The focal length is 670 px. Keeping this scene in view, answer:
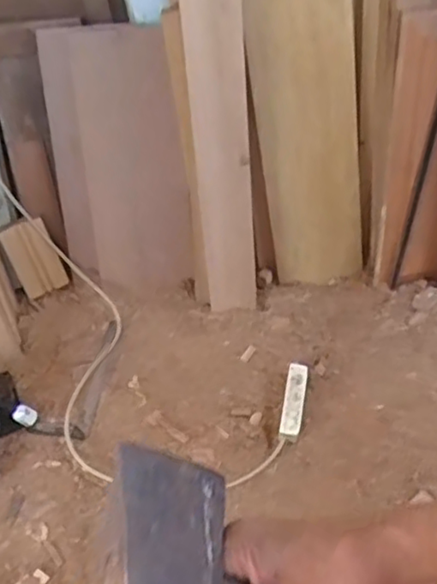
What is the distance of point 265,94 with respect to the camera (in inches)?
49.22

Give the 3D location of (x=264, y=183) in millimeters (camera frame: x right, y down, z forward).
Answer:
(94, -219, 1375)

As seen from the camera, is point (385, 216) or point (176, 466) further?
point (385, 216)

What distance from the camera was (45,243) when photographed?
1.556 meters

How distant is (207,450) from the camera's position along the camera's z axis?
1325mm

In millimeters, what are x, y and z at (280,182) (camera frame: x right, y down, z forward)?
(127, -223, 1378)

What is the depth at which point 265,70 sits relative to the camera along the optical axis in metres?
1.216

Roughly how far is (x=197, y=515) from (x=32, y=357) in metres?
1.166

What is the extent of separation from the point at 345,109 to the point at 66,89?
0.556 m

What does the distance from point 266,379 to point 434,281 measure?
0.467 metres

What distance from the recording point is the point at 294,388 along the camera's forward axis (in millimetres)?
1345

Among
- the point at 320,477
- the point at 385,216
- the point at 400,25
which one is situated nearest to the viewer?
the point at 400,25

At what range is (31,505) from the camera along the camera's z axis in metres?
1.295

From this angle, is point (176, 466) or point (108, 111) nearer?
point (176, 466)

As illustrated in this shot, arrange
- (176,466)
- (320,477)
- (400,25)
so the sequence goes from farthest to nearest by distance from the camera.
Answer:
(320,477), (400,25), (176,466)

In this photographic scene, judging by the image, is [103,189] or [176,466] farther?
[103,189]

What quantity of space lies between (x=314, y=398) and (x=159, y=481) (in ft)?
3.446

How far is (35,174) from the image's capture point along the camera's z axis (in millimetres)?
1497

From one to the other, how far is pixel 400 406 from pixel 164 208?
64.7 cm

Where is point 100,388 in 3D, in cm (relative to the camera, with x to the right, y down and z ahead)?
(-25.3, 20.8, 142.1)

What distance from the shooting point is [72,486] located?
130.9 cm

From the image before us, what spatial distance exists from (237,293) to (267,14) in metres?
0.588

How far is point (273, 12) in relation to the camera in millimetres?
1155
